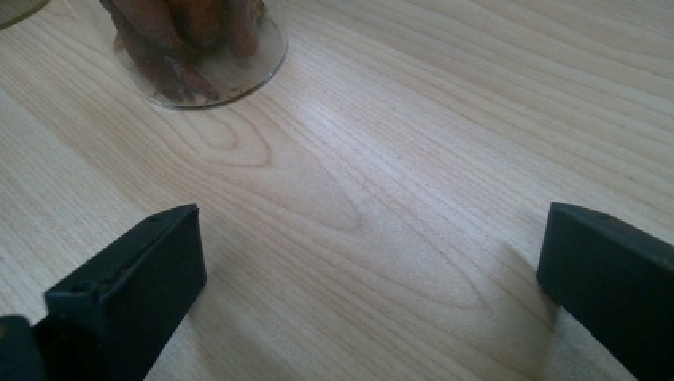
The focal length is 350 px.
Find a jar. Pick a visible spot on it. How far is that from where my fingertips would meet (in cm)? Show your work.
Where the fingertips would meet: pixel (363, 210), depth: about 11.2 cm
Jar: pixel (197, 50), depth: about 10.6 cm
Forward = object depth - fingertip depth = 10.6 - 11.2 = -0.6 cm
Right of the fingertips: about -5.2 cm
Down from the fingertips: about -5.0 cm
Straight-line distance = sqrt(forward^2 + right^2 + down^2) = sqrt((-0.6)^2 + (-5.2)^2 + (-5.0)^2) = 7.2 cm
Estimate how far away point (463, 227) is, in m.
0.102
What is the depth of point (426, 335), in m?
0.088
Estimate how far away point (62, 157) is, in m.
0.113
